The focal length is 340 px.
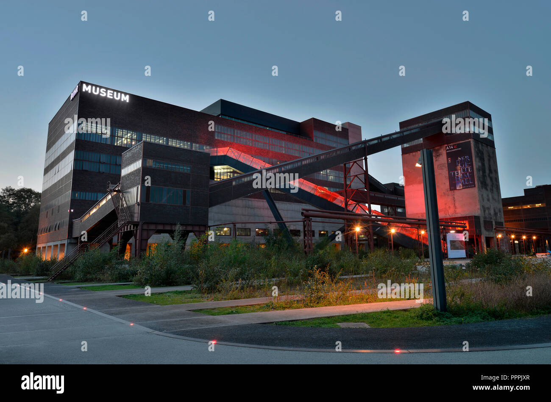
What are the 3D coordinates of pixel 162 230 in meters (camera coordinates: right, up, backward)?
(-11.29, -2.97, -34.22)

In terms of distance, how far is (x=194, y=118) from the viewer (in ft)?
198

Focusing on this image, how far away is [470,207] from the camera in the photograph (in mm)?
57031

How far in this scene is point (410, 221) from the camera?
48.2 metres

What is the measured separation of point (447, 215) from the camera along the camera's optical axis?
59.3 metres

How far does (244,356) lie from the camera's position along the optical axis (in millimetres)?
5660

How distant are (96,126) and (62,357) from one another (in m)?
52.7

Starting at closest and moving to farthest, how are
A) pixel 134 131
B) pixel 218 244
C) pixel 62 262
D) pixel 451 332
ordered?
pixel 451 332
pixel 218 244
pixel 62 262
pixel 134 131

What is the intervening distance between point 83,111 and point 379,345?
55.7 metres

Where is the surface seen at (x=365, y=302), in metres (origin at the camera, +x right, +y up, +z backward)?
(3.21, -3.64, -12.25)

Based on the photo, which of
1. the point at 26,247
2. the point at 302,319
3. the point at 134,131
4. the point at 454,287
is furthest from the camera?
the point at 26,247

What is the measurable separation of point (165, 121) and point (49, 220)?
25.1 m

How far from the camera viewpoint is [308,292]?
1218cm

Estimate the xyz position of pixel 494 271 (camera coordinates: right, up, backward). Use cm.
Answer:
(943, -303, -1475)

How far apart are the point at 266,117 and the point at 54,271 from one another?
5860 cm

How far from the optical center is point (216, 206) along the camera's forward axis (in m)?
44.8

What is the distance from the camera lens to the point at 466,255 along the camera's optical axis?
52719mm

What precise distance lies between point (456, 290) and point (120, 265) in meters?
22.6

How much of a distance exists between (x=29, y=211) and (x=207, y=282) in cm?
8325

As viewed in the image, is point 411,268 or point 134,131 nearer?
point 411,268

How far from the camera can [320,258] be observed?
20.0m

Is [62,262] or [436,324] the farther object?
[62,262]
